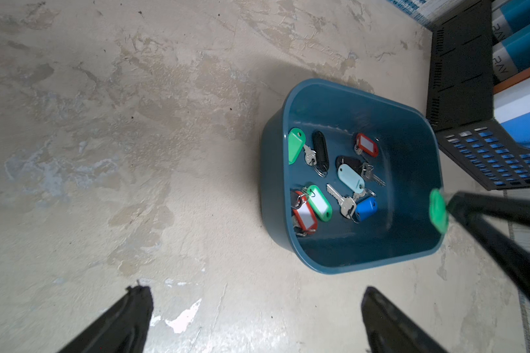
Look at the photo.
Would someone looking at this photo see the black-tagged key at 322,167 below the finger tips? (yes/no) No.
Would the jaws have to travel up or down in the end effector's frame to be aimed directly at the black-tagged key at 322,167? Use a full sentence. To aim directly at the black-tagged key at 322,167, the end effector must shift, in its own frame, down.
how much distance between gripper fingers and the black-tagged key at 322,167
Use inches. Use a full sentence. The distance separating the black-tagged key at 322,167 from the fingertips is 7.9 inches.
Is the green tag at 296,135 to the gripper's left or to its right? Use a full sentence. For alignment with the green tag at 296,135, the direction of travel is right.
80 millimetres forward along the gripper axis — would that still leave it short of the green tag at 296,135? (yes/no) yes
